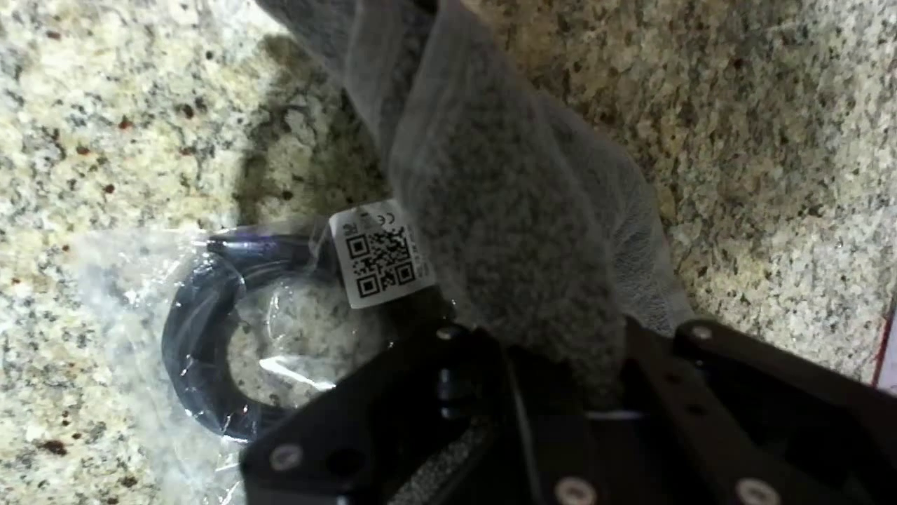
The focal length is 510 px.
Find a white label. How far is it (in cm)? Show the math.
Position in the image: (387, 271)
Opposite edges: (366, 204), (395, 298)
Apparent size = sqrt((395 - 366)^2 + (298 - 204)^2) = 98 px
Real size ≈ 4.9 cm
Distance from the camera = focal length * real size / apparent size = 510 * 4.9 / 98 = 25.5 cm
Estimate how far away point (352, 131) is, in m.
0.269
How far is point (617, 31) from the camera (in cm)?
29.0
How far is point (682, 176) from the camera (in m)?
0.327
